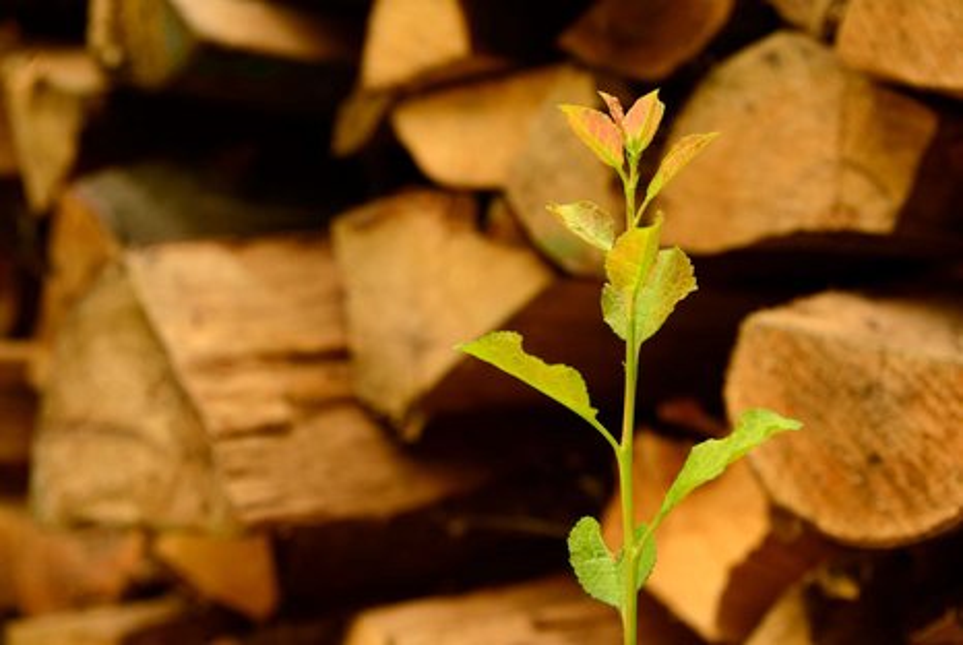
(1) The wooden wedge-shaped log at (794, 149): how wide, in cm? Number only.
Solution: 15.0
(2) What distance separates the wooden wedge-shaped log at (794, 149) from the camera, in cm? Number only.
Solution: 108.9
